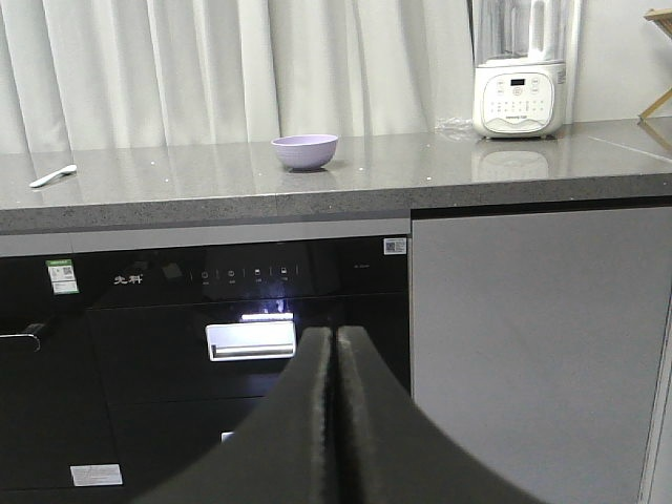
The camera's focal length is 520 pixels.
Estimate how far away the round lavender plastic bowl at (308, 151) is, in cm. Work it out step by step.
True size ~ 11.4 cm
Endpoints: (275, 151), (334, 151)
Apparent size = 334 - 275 = 59 px
Distance from the camera = focal length * true size / apparent size = 520 * 11.4 / 59 = 100.5 cm
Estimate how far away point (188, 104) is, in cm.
145.5
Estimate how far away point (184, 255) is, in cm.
91.8
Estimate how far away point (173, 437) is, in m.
1.04
